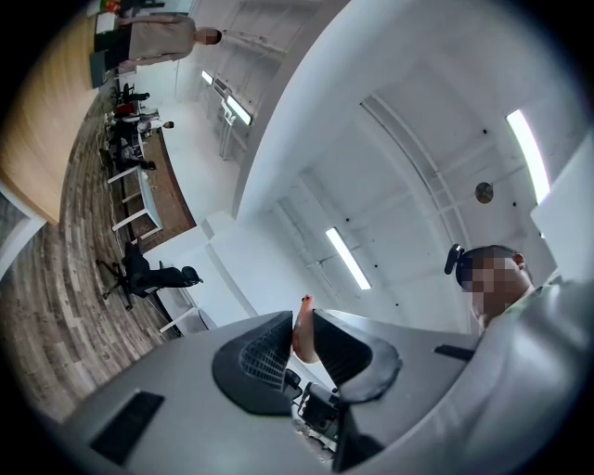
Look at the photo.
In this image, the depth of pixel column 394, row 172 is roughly 66.9in.
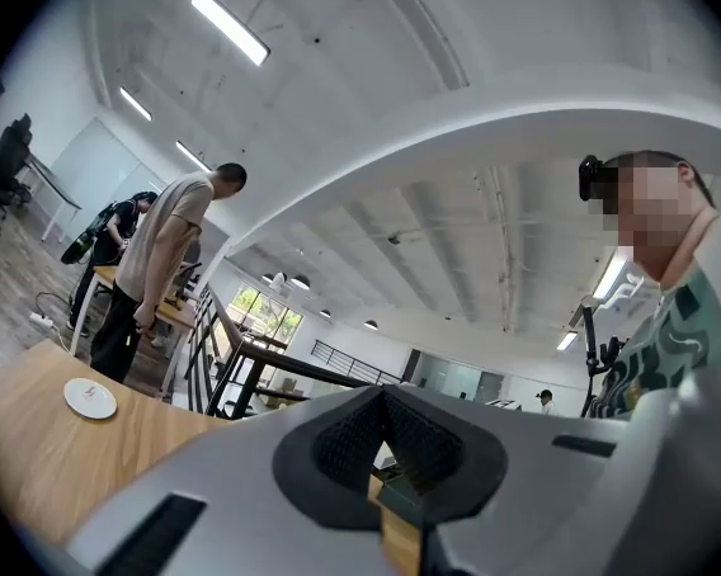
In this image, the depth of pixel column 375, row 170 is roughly 40.3in.
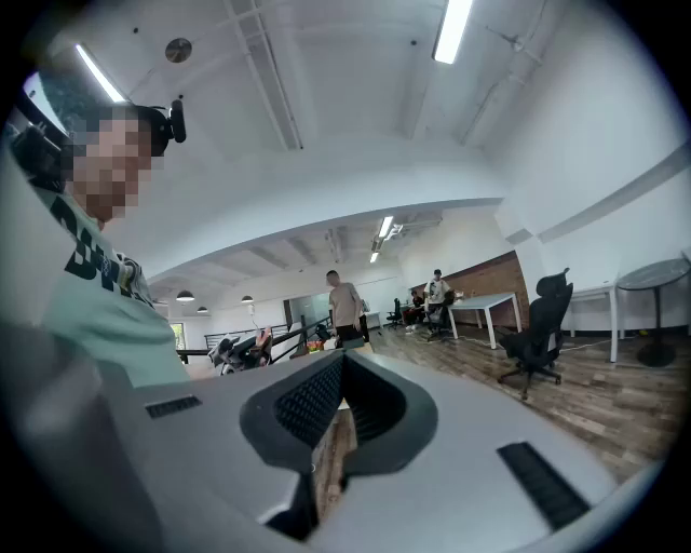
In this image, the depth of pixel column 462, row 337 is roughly 117.2in.
